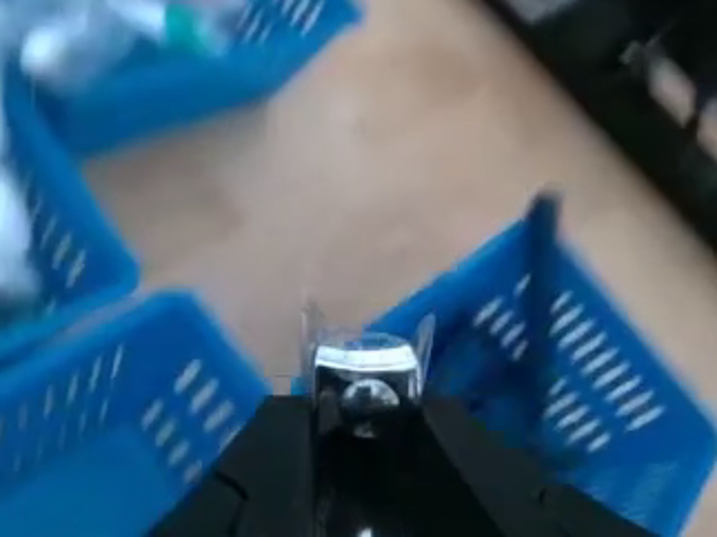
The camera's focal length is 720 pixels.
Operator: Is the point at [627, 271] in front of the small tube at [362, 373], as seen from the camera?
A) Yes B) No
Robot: B) No
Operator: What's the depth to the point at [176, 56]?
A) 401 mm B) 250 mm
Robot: B) 250 mm
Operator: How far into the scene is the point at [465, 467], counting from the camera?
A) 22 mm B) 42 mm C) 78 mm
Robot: C) 78 mm
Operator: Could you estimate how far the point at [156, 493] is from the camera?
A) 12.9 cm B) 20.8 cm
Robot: B) 20.8 cm
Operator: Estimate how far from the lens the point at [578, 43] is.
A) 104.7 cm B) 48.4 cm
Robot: B) 48.4 cm
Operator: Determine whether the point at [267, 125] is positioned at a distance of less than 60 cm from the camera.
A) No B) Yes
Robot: B) Yes
